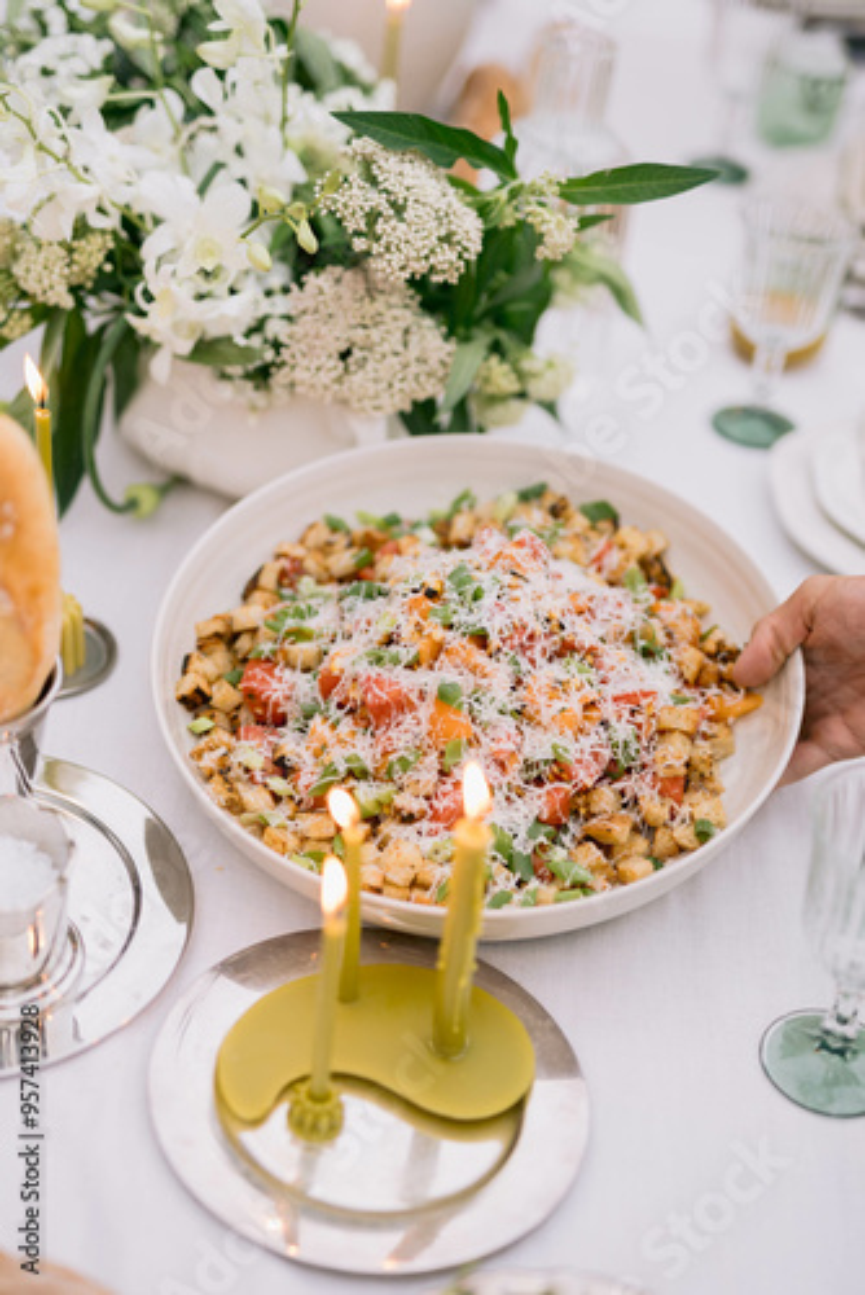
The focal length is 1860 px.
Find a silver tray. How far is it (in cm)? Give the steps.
Pixel: (379, 1143)
Opposite edges: (151, 1086), (565, 1184)
Span in pixels = √((565 − 151)² + (1184 − 1086)²) = 425 px
Actual span ≈ 18.0 cm
Depth = focal length × actual span ÷ span in pixels = 1860 × 18.0 ÷ 425 = 78.8 cm
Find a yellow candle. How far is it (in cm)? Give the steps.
Pixel: (462, 918)
Opposite edges: (446, 1055), (477, 765)
Span in pixels = √((477 − 446)² + (1055 − 765)²) = 292 px
Actual span ≈ 12.1 cm
Depth = focal length × actual span ÷ span in pixels = 1860 × 12.1 ÷ 292 = 77.1 cm
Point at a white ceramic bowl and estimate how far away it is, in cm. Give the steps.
Pixel: (433, 488)
Opposite edges: (190, 555), (801, 710)
Span in pixels = √((801 − 190)² + (710 − 555)²) = 630 px
Actual span ≈ 35.5 cm
Depth = focal length × actual span ÷ span in pixels = 1860 × 35.5 ÷ 630 = 104.8 cm
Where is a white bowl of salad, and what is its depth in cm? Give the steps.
Pixel: (475, 672)
Opposite edges: (159, 641), (796, 723)
Span in pixels = √((796 − 159)² + (723 − 641)²) = 642 px
Actual span ≈ 32.4 cm
Depth = focal length × actual span ÷ span in pixels = 1860 × 32.4 ÷ 642 = 93.9 cm
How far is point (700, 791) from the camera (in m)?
0.92
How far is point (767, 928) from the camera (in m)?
0.91
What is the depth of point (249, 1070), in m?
0.81
